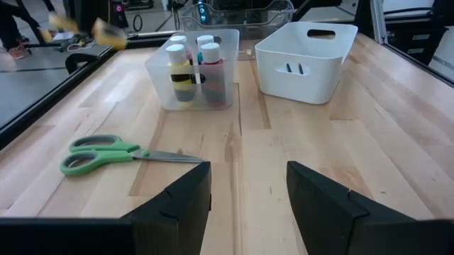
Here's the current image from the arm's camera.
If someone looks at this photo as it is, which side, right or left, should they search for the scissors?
left
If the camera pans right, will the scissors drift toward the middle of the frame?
no
